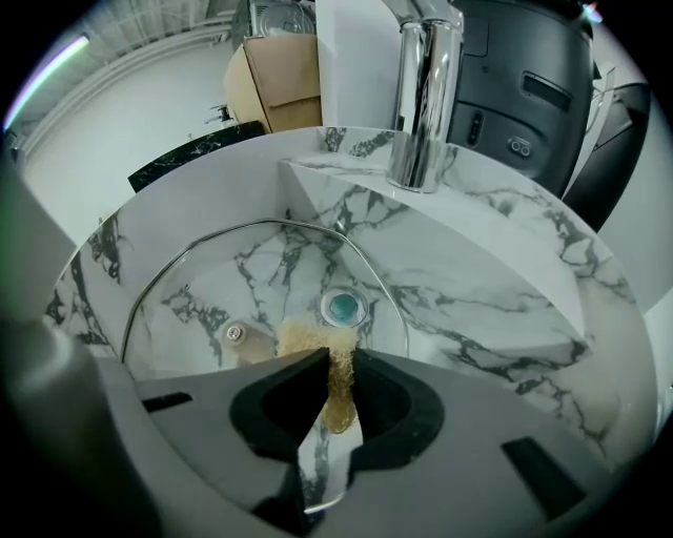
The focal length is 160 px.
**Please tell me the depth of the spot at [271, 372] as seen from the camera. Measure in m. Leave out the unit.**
0.067

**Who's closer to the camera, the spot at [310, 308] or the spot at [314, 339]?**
spot at [314, 339]

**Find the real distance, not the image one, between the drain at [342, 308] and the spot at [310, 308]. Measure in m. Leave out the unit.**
0.039

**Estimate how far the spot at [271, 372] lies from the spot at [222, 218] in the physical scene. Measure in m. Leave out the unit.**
0.238

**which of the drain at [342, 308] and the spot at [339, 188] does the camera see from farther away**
drain at [342, 308]

